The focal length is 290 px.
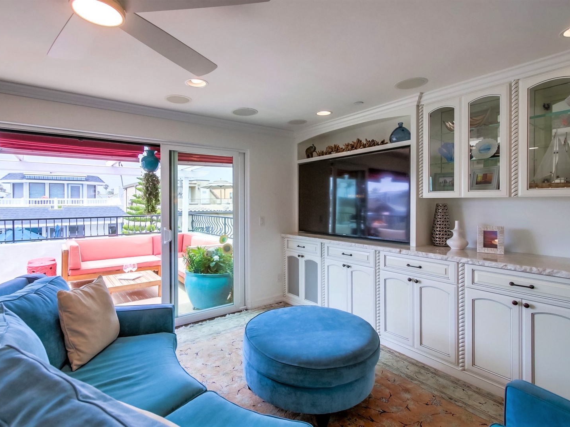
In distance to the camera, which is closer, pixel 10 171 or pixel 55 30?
pixel 55 30

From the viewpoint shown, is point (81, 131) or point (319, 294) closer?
point (81, 131)

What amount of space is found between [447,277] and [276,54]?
212cm

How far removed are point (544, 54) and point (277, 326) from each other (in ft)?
8.51

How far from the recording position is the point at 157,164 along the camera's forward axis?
3902 mm

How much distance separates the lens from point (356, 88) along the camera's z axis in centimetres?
257

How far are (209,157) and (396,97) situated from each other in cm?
216

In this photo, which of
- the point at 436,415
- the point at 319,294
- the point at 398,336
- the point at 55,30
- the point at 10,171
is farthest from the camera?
the point at 10,171

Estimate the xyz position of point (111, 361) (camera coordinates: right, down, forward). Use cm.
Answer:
(-96, 82, 158)

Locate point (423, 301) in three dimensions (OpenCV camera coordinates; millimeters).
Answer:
(1173, 747, 2565)

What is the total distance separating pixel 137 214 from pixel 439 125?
6065mm

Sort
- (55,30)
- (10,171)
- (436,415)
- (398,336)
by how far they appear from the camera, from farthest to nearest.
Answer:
(10,171) > (398,336) > (436,415) > (55,30)

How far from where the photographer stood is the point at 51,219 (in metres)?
6.08

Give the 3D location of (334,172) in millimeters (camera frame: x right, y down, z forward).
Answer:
(591, -500, 3604)

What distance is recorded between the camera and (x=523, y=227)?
2.52m

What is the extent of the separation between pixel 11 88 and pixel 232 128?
2.05 metres

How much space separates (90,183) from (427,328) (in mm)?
7874

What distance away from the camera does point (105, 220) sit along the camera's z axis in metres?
6.64

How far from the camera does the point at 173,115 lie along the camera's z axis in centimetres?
315

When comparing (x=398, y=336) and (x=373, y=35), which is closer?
(x=373, y=35)

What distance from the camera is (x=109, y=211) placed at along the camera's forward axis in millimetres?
6980

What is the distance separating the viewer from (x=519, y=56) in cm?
207

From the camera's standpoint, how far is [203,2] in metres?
1.07
